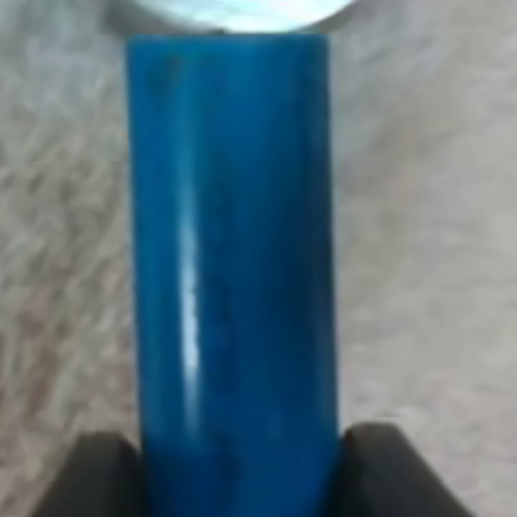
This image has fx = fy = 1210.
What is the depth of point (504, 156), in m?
0.20
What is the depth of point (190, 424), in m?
0.09
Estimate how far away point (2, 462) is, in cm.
19.5
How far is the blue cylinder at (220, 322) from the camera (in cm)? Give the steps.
True span ≈ 1.5 cm
Edge pixels: (137, 325), (332, 320)
Span in pixels = sqrt((332 - 137)^2 + (325 - 320)^2) = 195 px
Distance from the camera = focal length * true span / span in pixels = 1210 * 1.5 / 195 = 9.3 cm
